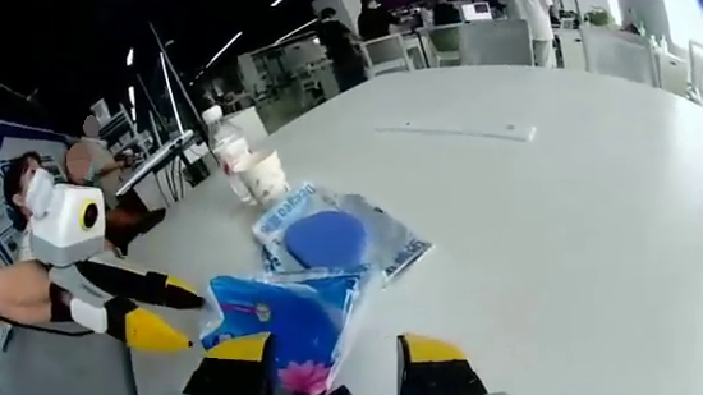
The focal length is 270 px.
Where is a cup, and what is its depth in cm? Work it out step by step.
Position in the image: (261, 173)
Endpoints: (248, 188), (280, 163)
Span in pixels = √((280 - 248)² + (188 - 163)²) = 41 px
True span ≈ 5.7 cm
Distance from the camera = focal length · true span / span in pixels = 270 · 5.7 / 41 = 37.5 cm
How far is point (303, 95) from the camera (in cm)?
459.1
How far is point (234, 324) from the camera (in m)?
0.19
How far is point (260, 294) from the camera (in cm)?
18.7
